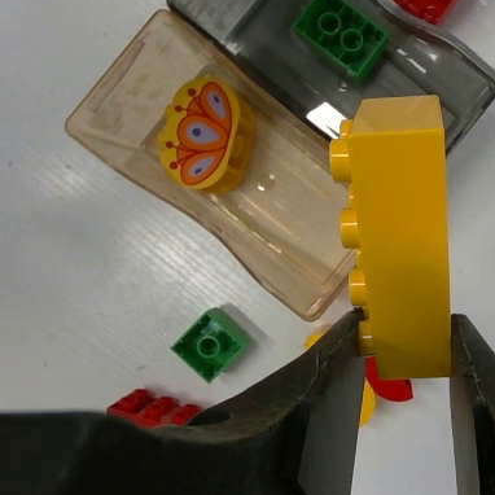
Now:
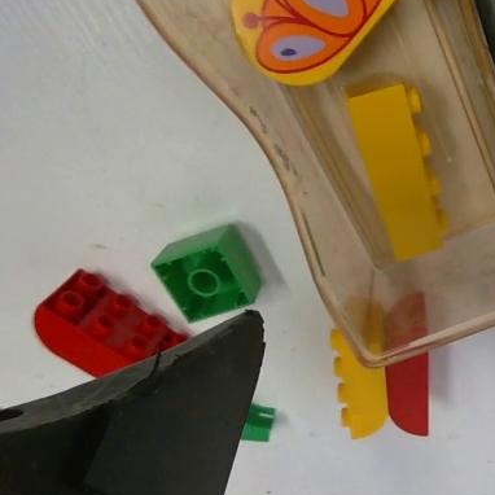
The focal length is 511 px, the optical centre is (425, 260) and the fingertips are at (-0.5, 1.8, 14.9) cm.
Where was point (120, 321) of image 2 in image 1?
[166, 411]
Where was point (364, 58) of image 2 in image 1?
[253, 170]
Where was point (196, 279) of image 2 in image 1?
[202, 346]
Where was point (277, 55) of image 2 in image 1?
[193, 174]
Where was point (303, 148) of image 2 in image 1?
[231, 224]
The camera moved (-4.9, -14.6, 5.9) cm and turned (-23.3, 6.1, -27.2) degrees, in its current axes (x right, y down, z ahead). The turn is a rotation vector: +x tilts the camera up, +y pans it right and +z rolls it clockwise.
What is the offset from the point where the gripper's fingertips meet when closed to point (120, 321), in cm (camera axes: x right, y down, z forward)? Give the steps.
Same point in image 1: (166, 411)
Lens distortion: small
With the camera's turn undone = (166, 411) rotated by (23.3, -6.1, 27.2) degrees = (97, 50)
Parallax in y = 50 - 321 = -271 px
Pixels from centre = 50 - 260 = -210 px
Depth = (focal length × move down - pixels from centre × move ahead) / parallax = (511 × (-14.6) - (-210) × 5.9) / (-271) = (-7460.6 - (-1239)) / (-271) = -6221.6 / (-271) = 23.0 cm
Right of the camera = (x - centre x) × depth / focal length = (120 - 425) × 23.0 / 511 = -13.7 cm
Down from the camera = (y - centre y) × depth / focal length = (321 - 260) × 23.0 / 511 = 2.7 cm
From the fingertips = (right, down, depth) - fingertips = (-13.7, 2.7, 23.0) - (-0.5, 1.8, 14.9) = (-13.2, 0.9, 8.1) cm
Between the fingers? no
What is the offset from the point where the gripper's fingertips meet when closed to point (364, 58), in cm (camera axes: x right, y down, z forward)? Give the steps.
Same point in image 1: (253, 170)
Lens distortion: small
With the camera's turn undone = (253, 170) rotated by (23.3, -6.1, 27.2) degrees = (281, -188)
Parallax in y = -188 - 58 = -246 px
Pixels from centre = -188 - 260 = -448 px
Depth = (focal length × move down - pixels from centre × move ahead) / parallax = (511 × (-14.6) - (-448) × 5.9) / (-246) = (-7460.6 - (-2643.2)) / (-246) = -4817.4 / (-246) = 19.6 cm
Right of the camera = (x - centre x) × depth / focal length = (364 - 425) × 19.6 / 511 = -2.3 cm
Down from the camera = (y - centre y) × depth / focal length = (58 - 260) × 19.6 / 511 = -7.7 cm
From the fingertips = (right, down, depth) - fingertips = (-2.3, -7.7, 19.6) - (-0.5, 1.8, 14.9) = (-1.8, -9.5, 4.7) cm
Between the fingers? no
